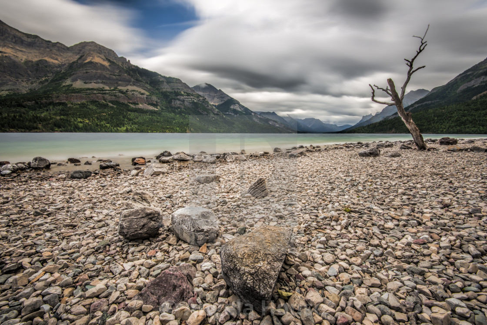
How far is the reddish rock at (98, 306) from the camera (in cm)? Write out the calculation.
Endpoints: (90, 307), (108, 304)
Physical size ≈ 27.7 cm
Size in the image = √((108 - 90)² + (307 - 304)²) = 18 px
Focal length ≈ 190 px
Depth = focal length × physical size / size in the image = 190 × 27.7 / 18 = 292.4 cm
